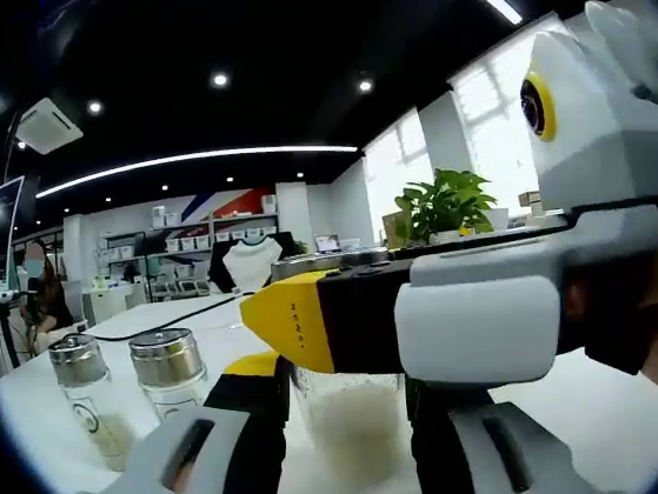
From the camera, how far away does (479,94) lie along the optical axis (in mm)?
1913

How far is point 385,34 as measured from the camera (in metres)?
1.814

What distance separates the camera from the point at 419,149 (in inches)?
119.11

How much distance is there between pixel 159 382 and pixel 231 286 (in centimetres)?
112.1

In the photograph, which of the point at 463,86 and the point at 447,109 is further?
the point at 447,109

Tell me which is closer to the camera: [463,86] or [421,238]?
[421,238]

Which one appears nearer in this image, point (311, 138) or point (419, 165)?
point (419, 165)

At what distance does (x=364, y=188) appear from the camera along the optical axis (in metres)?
4.517

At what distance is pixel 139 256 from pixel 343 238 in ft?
13.713

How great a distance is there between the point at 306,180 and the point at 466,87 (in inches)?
159.30

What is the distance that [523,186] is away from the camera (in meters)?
1.734

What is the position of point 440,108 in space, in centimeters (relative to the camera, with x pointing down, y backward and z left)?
(-168.9, -244.8, -132.8)

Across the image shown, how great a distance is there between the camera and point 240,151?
346.0 centimetres

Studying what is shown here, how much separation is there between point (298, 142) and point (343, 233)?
89.10 inches

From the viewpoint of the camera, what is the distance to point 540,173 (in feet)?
0.248

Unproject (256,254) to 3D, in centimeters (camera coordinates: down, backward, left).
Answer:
(3.9, -121.2, 36.8)

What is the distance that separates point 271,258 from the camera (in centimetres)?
119.3

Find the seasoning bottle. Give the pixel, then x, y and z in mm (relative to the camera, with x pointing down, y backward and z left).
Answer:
(347, 422), at (77, -88, -7)
